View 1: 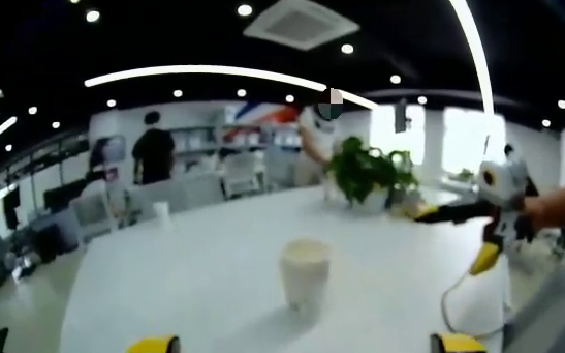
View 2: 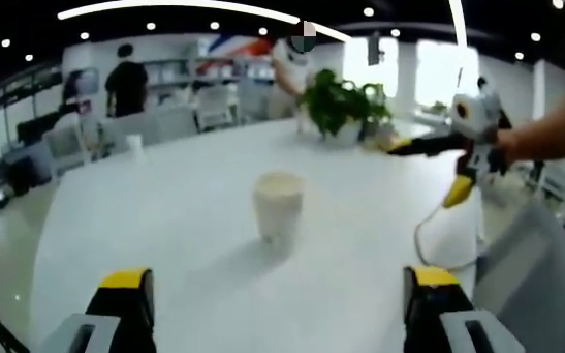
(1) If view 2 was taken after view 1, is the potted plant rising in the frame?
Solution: Yes
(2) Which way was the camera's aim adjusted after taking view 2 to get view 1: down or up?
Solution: Up
